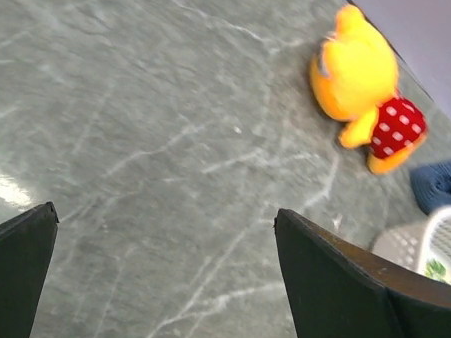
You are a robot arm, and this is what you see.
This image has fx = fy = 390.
Q: Looking at the gripper, is the red dotted shirt near (400,124) off to its left or its right?
A) left
B) right
A: B
Q: Sideways distance, fingertips to the orange plush toy near (354,67)?
A) right: 19.2 cm
B) left: 19.2 cm
A: A
Q: Estimate the camera's range to the orange plush toy near (354,67).
A) 4.8 cm
B) 20.5 cm
C) 42.4 cm
D) 9.9 cm
A: C
Q: By how much should the gripper move forward to bring its tips level with the red dotted shirt near (400,124)?
A) 36.9 cm
B) 25.6 cm
C) 17.7 cm
A: B
